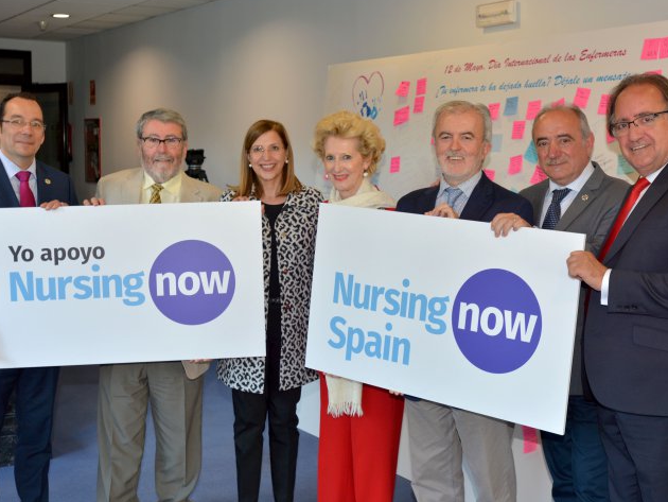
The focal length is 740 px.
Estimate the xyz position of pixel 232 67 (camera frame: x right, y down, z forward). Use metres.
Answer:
(-1.03, -1.87, 7.52)

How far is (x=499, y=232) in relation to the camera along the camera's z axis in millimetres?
2307

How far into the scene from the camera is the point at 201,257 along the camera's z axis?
2.79 metres

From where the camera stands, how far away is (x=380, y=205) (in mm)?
2888

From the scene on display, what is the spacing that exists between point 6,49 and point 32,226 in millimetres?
9220

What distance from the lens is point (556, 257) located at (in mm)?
2236

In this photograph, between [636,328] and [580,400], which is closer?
[636,328]

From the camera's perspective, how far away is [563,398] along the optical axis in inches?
88.2

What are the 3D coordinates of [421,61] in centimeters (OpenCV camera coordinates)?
(58, -126, 491)

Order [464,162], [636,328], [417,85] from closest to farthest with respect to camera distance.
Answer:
[636,328], [464,162], [417,85]

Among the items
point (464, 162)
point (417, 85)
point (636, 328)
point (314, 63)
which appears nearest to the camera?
point (636, 328)

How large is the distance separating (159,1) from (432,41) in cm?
375

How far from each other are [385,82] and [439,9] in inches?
24.1

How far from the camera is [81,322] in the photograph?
9.18ft

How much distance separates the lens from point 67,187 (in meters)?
3.20

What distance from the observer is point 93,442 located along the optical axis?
4.43 metres

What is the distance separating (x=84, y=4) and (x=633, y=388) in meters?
7.46

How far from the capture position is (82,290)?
2.79 m

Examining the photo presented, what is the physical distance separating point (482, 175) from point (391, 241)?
0.39 meters

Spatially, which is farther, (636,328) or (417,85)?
(417,85)

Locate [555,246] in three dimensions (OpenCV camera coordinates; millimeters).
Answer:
(670, -13, 2238)

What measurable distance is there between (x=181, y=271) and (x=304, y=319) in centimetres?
52
